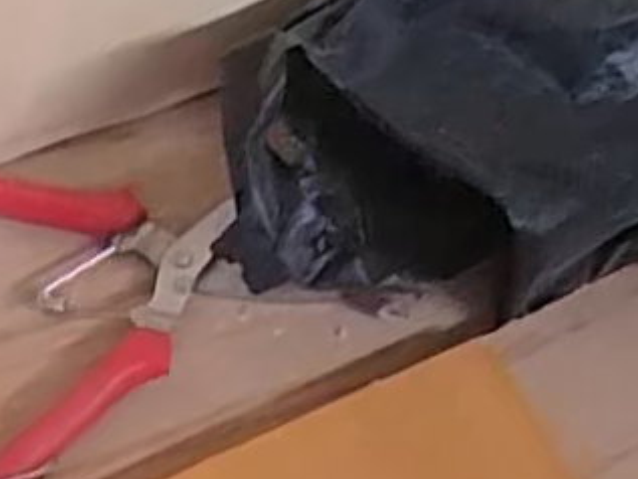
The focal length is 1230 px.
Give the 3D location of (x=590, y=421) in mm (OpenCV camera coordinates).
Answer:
(95, 64, 424)

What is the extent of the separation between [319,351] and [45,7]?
0.17 m

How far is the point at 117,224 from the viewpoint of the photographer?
1.639 feet

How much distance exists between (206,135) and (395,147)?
0.441ft

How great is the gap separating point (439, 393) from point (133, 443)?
0.11 m

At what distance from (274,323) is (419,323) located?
0.187 feet

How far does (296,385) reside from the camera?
1.519ft

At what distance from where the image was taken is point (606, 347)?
0.44 metres

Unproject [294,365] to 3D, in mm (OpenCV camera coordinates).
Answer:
(-9, 48, 467)

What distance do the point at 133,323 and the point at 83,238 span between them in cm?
4.7

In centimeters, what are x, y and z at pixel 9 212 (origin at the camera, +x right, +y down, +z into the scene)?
(-12.4, -1.1, 50.4)

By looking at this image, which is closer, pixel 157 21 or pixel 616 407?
pixel 616 407

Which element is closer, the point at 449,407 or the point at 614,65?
the point at 449,407

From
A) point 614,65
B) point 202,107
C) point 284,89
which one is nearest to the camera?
point 284,89

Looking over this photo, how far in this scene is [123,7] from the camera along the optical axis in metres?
0.49

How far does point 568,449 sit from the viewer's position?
0.42 metres

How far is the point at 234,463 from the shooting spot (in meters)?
0.43

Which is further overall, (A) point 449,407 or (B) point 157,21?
(B) point 157,21

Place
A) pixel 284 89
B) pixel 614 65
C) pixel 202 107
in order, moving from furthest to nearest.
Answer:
pixel 202 107 > pixel 614 65 > pixel 284 89

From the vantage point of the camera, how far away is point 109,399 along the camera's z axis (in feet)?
1.51

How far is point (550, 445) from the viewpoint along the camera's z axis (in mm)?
419

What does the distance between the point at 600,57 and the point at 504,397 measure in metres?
0.14

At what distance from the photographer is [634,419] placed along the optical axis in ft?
1.39
